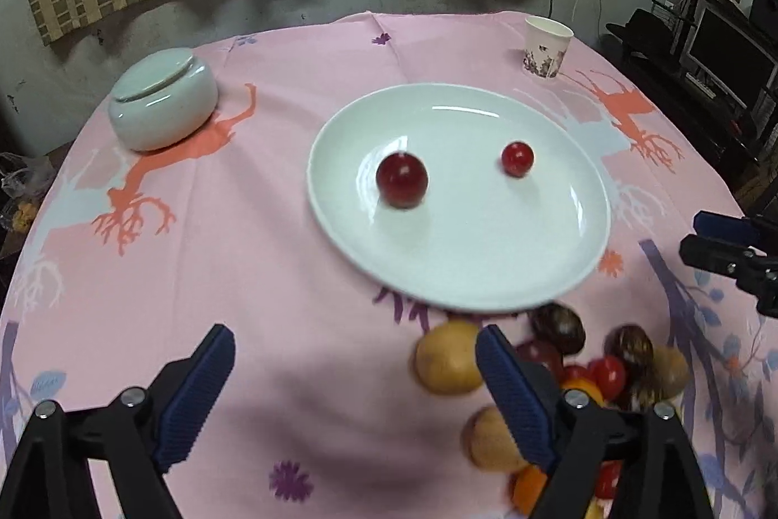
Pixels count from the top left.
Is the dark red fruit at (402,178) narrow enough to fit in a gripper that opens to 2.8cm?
No
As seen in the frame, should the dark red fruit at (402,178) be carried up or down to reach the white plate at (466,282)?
down
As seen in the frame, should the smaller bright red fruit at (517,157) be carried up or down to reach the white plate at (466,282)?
down
